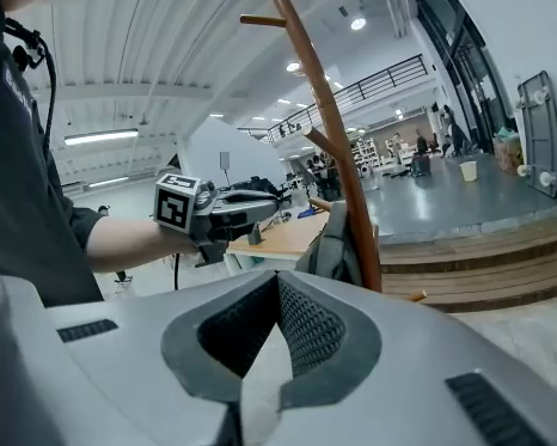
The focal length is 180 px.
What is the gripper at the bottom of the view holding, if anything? The gripper doesn't seem to be holding anything.
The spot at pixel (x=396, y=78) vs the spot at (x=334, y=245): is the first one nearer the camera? no
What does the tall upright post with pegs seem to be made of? Brown wood
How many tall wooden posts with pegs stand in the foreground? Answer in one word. One
